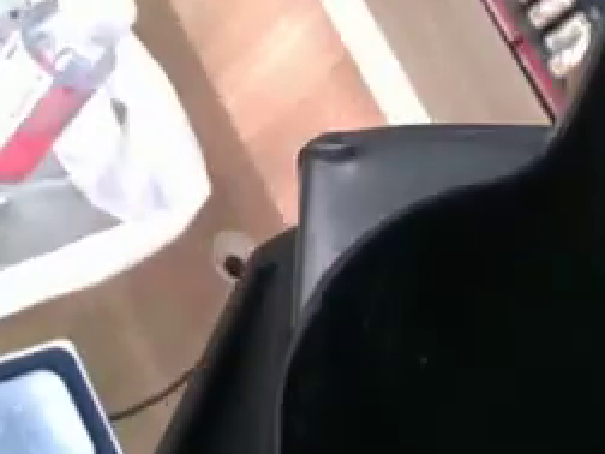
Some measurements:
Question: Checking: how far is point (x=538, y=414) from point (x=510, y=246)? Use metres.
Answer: Measured point to point, point (x=538, y=414) and point (x=510, y=246) are 0.015 m apart.

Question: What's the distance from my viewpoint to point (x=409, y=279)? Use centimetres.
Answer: Point (x=409, y=279) appears at a camera distance of 6.8 cm.

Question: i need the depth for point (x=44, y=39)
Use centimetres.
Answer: The z-distance from the camera to point (x=44, y=39) is 49.4 cm.

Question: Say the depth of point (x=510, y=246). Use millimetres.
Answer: Seen from the camera, point (x=510, y=246) lies at a depth of 66 mm.

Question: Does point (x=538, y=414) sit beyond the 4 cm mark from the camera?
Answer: Yes.

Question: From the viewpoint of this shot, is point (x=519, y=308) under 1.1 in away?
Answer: No.

